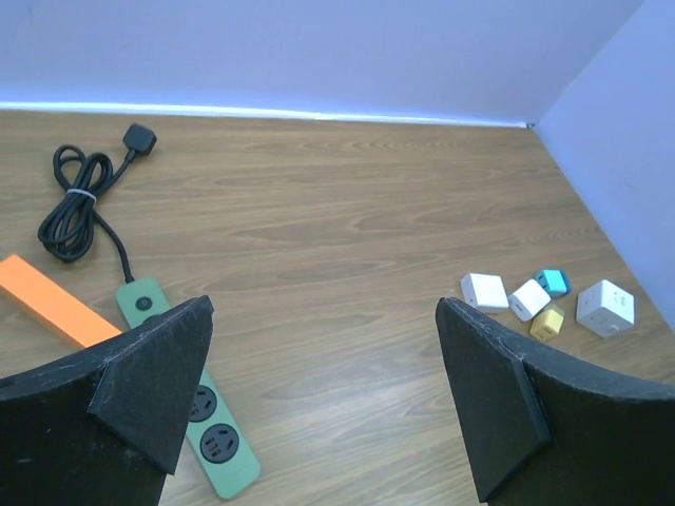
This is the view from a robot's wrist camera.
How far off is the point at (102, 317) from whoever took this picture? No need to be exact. ~45 centimetres
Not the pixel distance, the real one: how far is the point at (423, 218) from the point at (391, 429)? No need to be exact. ~35 centimetres
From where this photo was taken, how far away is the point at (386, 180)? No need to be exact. ~71 centimetres
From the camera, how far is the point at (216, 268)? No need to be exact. ~53 centimetres
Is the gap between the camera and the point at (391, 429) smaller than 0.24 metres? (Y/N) N
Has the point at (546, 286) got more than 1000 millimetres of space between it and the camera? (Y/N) N
